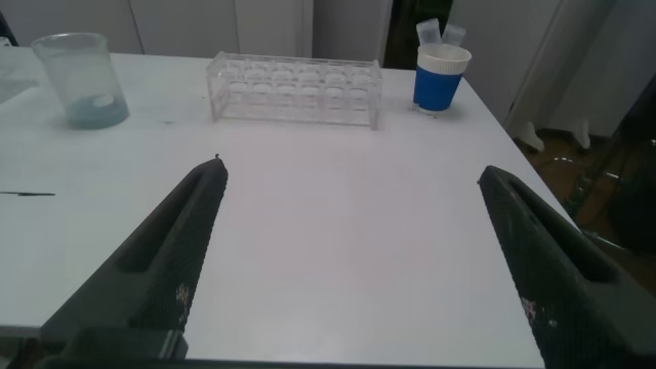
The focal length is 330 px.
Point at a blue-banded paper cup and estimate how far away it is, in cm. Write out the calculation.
Position in the image: (443, 59)
Endpoints: (438, 111), (445, 45)
Span in pixels = sqrt((445 - 438)^2 + (111 - 45)^2) = 66 px
Physical span ≈ 10.0 cm
Distance = focal length * physical span / span in pixels = 330 * 10.0 / 66 = 50.0 cm
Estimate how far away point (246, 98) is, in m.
0.464
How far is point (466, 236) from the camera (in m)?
0.331
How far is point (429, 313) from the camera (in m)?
0.267
